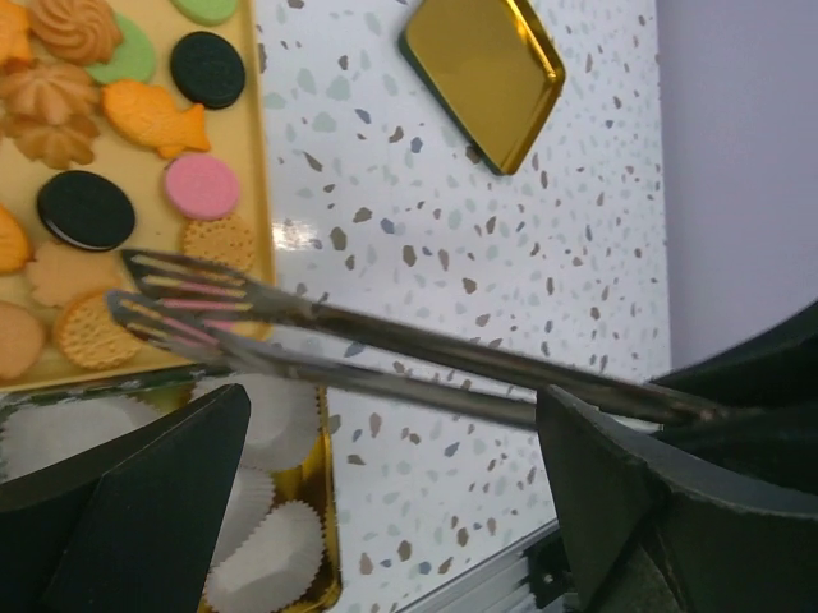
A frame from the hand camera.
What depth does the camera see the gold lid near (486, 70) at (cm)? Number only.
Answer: 49.6
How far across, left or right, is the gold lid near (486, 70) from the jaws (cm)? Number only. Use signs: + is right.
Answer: +8.0
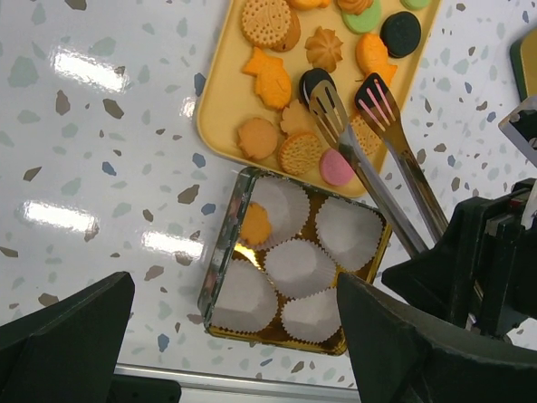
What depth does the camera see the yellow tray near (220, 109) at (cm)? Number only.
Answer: 35.0
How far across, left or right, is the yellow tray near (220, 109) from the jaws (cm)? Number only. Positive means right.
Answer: -2.2
